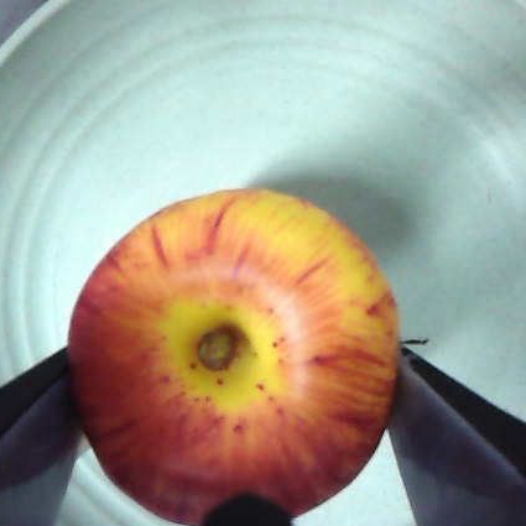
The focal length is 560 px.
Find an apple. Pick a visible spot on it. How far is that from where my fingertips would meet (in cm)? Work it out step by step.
Where the fingertips would meet: at (238, 353), depth ≈ 13.4 cm
Apple: at (235, 327), depth ≈ 10.2 cm
Forward = object depth - fingertip depth = 10.2 - 13.4 = -3.2 cm
Right of the fingertips ≈ 0.0 cm
Down from the fingertips ≈ -1.1 cm
Straight-line distance = √(forward² + right² + down²) = √((-3.2)² + 0.0² + (-1.1)²) = 3.4 cm
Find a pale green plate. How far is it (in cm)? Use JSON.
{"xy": [395, 87], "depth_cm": 15.2}
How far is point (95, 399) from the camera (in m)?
0.100
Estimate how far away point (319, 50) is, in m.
0.152
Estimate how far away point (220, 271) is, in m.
0.100
